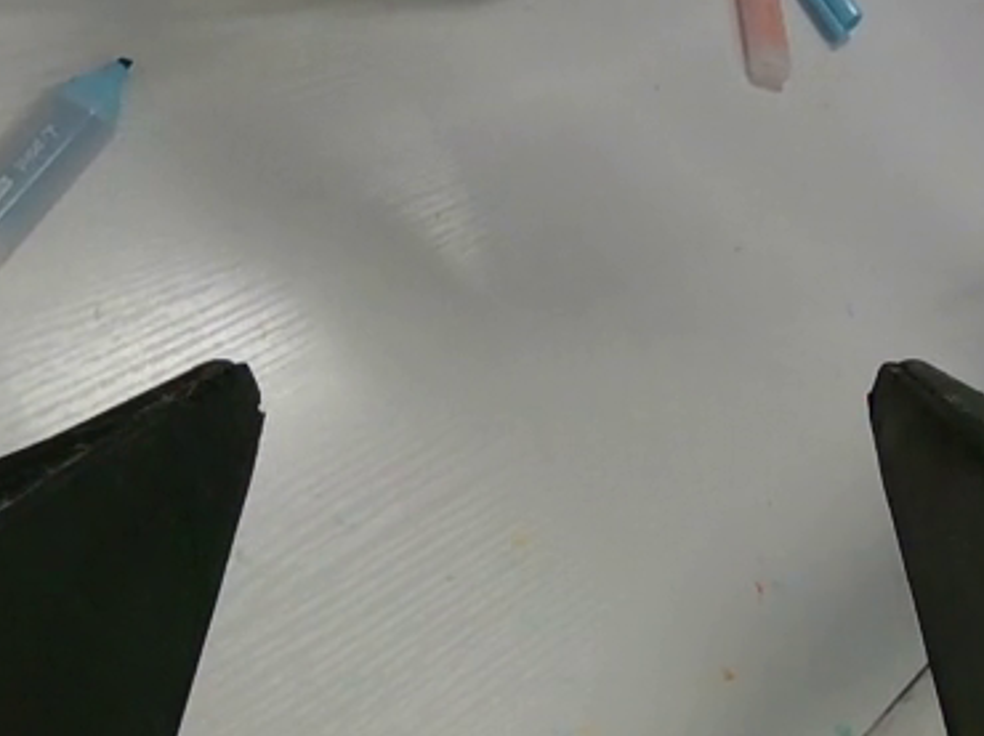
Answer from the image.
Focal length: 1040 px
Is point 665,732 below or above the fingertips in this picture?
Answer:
Point 665,732 appears below the fingertips in the picture.
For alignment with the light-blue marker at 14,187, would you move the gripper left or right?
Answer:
Left, judging by the image.
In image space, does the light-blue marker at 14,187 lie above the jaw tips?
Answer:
Yes.
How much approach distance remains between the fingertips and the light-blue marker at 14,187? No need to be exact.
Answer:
Looks like 16 centimetres.
